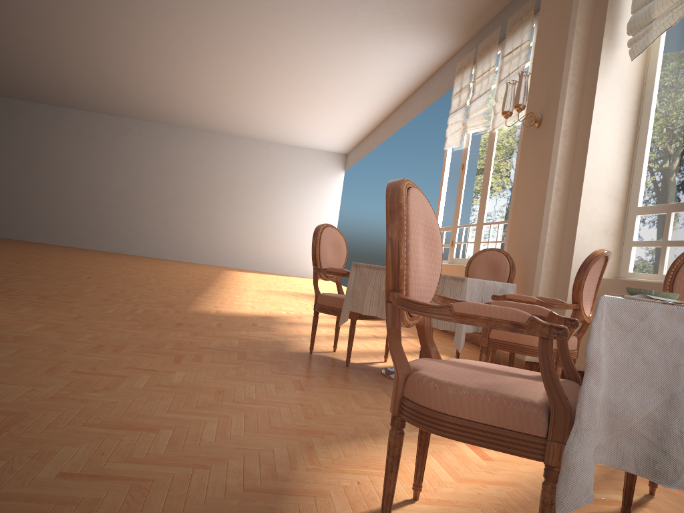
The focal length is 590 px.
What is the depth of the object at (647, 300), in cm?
133.5
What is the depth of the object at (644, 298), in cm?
135.3
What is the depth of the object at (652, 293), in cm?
144.3
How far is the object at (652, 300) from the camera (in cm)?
131.1
